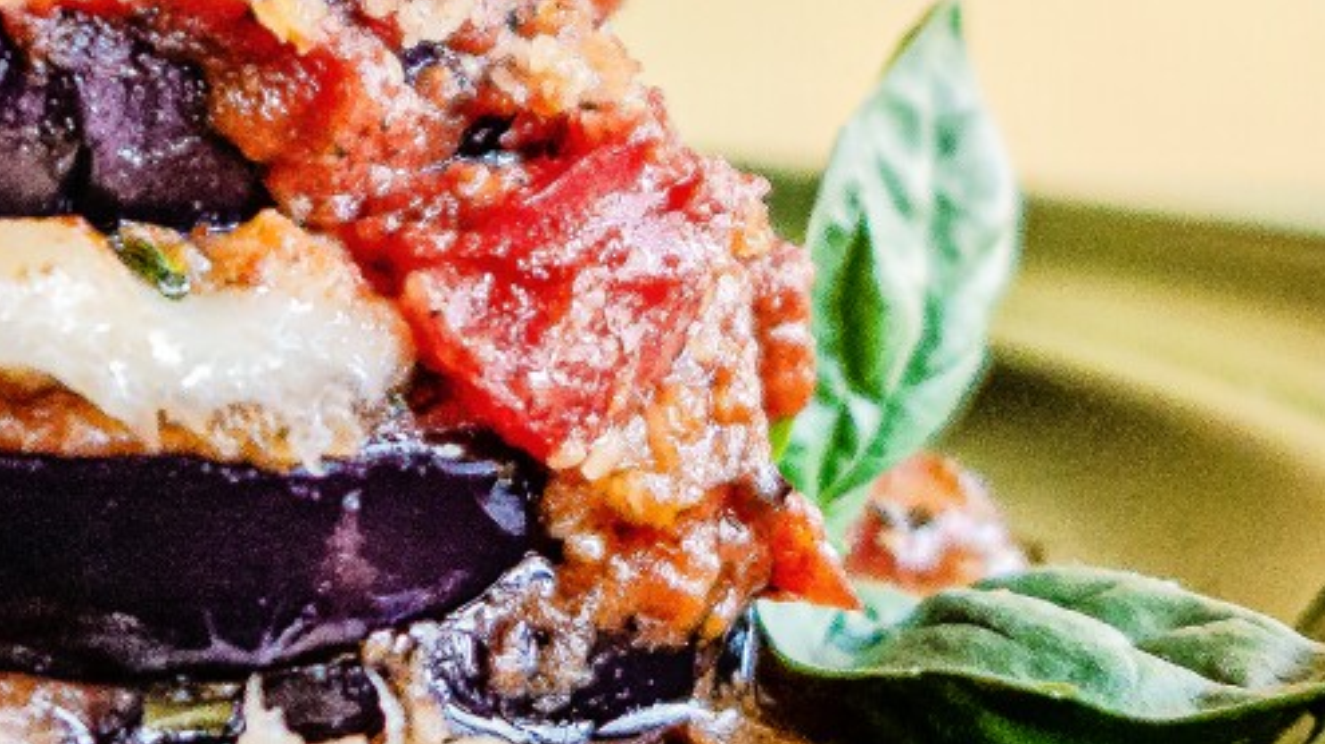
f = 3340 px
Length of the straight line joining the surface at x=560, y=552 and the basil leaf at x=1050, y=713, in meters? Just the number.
0.030
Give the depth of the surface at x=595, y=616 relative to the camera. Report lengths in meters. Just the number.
0.200
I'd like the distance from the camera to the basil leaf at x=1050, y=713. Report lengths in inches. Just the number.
7.5
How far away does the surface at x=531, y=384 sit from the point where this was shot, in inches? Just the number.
7.6
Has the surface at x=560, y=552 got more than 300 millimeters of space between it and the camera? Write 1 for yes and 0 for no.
0
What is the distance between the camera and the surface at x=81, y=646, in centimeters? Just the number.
19.0
